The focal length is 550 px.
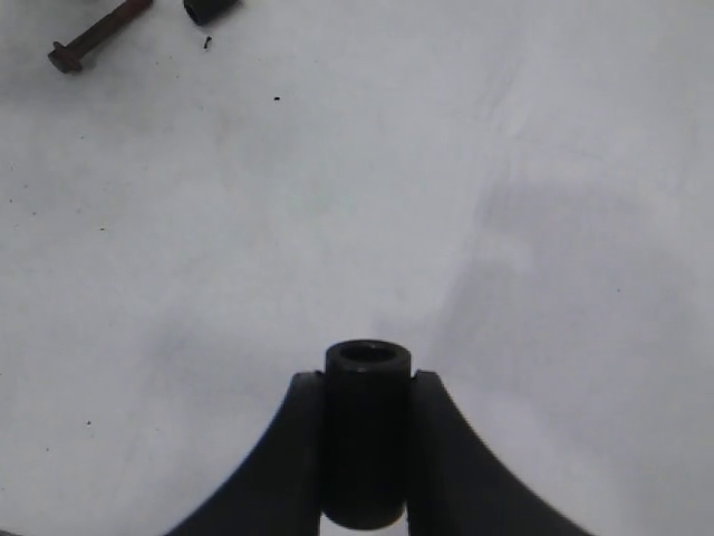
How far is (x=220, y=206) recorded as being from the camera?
323 mm

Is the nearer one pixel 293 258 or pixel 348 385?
pixel 348 385

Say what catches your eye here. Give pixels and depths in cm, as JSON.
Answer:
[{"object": "sleeve", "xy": [368, 446], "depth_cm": 10.3}]

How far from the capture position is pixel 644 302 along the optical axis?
1.109 ft

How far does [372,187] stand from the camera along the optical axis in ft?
1.100

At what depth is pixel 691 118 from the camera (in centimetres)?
36.4

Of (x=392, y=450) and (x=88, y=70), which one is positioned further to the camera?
(x=88, y=70)

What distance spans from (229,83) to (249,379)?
0.584ft

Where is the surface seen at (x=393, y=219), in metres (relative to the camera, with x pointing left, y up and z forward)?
(-0.019, 0.015, 0.333)

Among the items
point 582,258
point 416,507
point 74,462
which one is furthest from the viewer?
point 582,258

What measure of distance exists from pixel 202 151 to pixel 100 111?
0.208 feet

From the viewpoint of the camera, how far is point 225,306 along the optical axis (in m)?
0.313

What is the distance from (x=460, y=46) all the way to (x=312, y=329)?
20.5 centimetres

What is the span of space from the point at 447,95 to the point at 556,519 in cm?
31.3

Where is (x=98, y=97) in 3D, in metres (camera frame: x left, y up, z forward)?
(0.156, 0.087, 0.327)

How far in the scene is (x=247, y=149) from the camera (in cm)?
33.1

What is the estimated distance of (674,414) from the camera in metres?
0.328

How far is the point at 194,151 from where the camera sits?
12.90 inches
